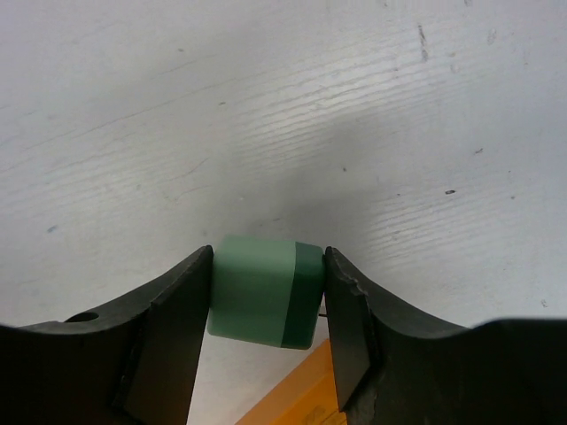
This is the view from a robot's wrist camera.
> Does the orange power strip @ column 288, row 400 appear deeper in the image than the green plug @ column 260, row 293? Answer yes or no.
yes
> Does pixel column 384, row 126 appear deeper in the image than pixel column 206, row 256? Answer yes or no.
yes
> What distance is the white table @ column 266, row 106 from the camera at? Give it in cm.
17.0
> 20 centimeters — is pixel column 235, row 83 closer than that to the camera? Answer yes or no.
yes
> Range to pixel column 306, row 202? Give it in cm.
17.8
> How much distance separates the camera from pixel column 128, row 26? Give it in cm.
17.1
